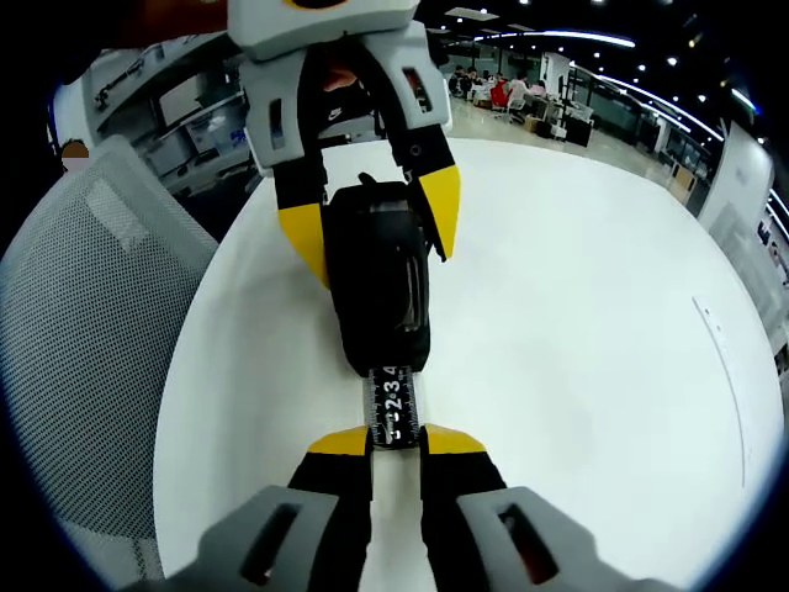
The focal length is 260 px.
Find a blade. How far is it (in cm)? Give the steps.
Position in the image: (392, 402)
Opposite edges: (372, 409), (416, 406)
Span in the image = √((416 - 372)² + (409 - 406)²) = 44 px
Actual span ≈ 2.1 cm
Distance from the camera = focal length · actual span / span in the image = 260 · 2.1 / 44 = 12.4 cm
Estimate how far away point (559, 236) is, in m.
0.23
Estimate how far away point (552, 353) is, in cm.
14.9
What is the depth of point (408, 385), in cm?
13.1
